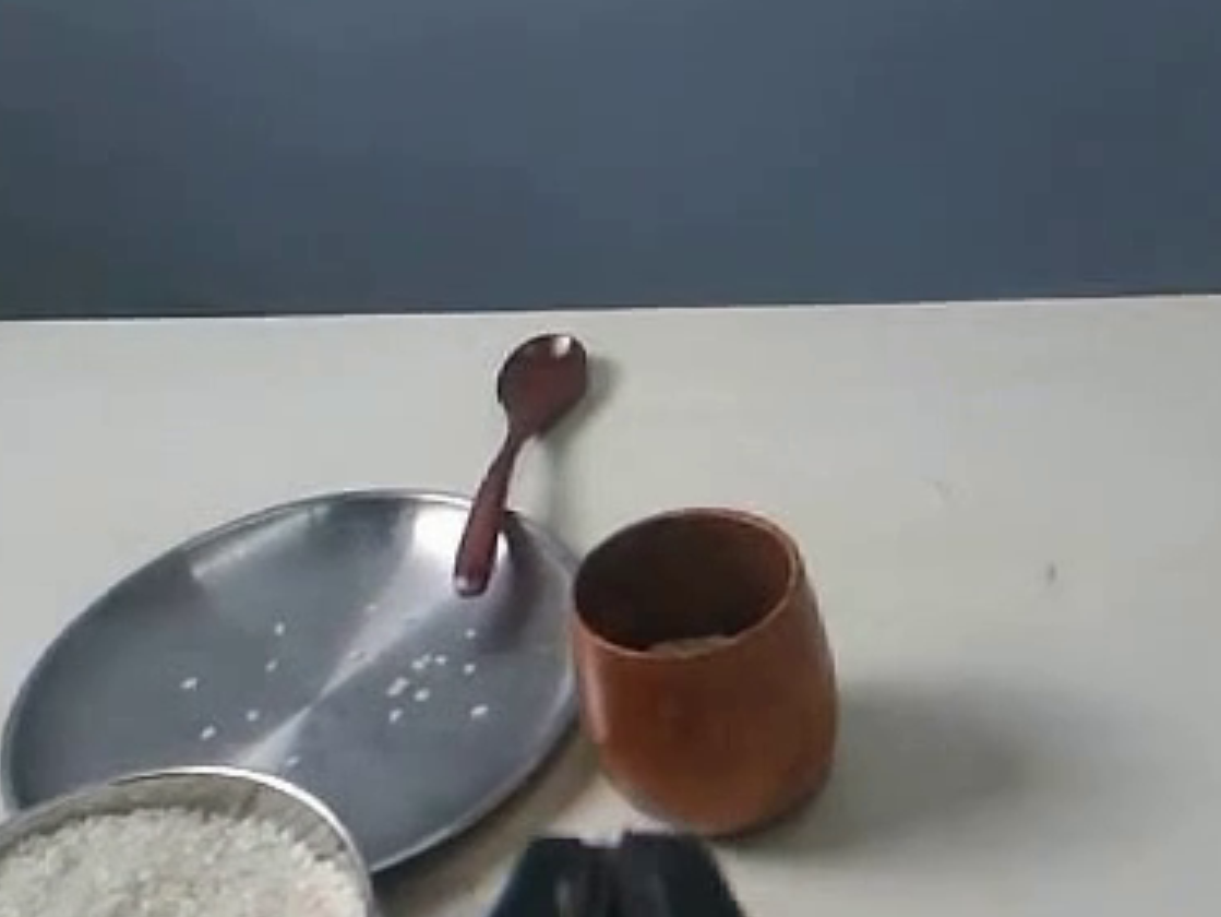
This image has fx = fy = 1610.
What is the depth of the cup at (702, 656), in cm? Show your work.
True size ≈ 9.3 cm
Edges: (679, 510), (730, 834)
Size in the image = sqrt((730 - 679)^2 + (834 - 510)^2) = 328 px
Depth = focal length * true size / size in the image = 1610 * 9.3 / 328 = 45.6 cm
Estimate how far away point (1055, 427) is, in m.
0.602
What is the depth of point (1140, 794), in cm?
45.4
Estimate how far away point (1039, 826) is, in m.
0.451
